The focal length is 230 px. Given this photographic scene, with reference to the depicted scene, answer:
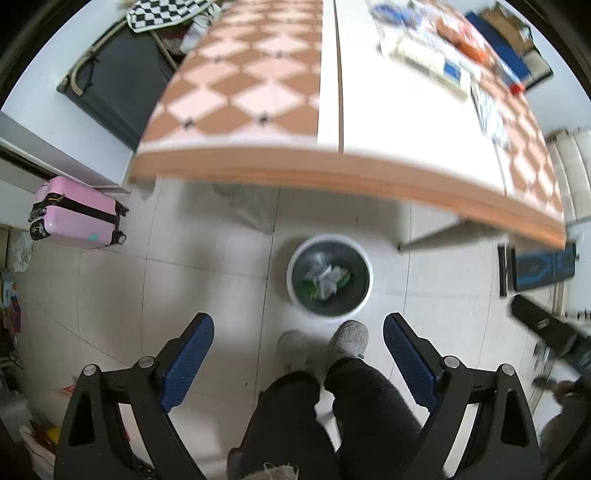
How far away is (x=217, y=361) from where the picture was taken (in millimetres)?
911

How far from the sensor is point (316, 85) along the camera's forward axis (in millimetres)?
228

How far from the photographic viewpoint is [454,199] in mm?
209

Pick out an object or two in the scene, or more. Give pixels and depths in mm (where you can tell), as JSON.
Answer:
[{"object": "pink suitcase", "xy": [77, 218]}, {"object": "round white trash bin", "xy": [364, 258]}, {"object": "counter", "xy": [388, 122], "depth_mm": 220}]

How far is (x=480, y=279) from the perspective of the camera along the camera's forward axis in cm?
97.9

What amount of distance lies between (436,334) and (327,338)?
0.583 m

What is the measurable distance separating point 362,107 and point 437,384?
275 mm

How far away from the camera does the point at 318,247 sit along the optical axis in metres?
0.760

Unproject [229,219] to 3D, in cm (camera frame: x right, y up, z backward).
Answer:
(-31.8, 14.2, -99.8)

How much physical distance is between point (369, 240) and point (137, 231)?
1.193 m

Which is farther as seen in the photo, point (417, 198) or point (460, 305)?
point (460, 305)

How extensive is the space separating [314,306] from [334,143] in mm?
641

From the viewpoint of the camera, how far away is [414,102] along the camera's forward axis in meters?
0.225

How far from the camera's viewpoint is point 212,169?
21.7 cm

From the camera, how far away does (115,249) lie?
3.219 feet

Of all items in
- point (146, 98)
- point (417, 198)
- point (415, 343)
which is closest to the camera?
point (415, 343)

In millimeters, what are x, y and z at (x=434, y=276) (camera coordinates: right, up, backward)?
(673, -127, -978)

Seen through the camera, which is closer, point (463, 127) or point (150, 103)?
point (463, 127)
